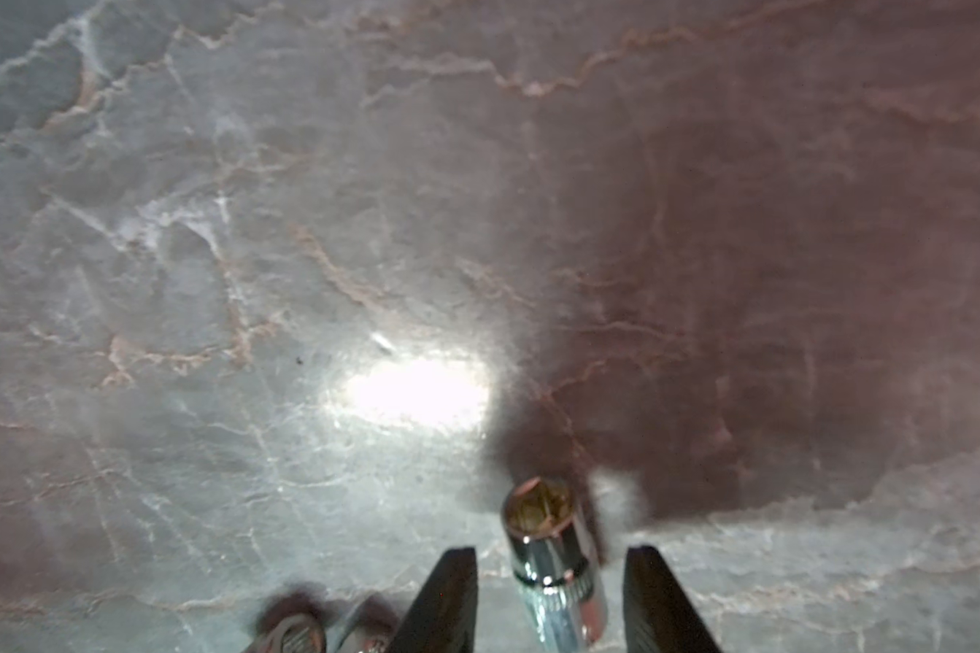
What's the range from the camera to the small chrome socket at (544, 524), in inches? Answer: about 3.6 inches
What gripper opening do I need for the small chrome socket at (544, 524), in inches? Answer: about 0.6 inches
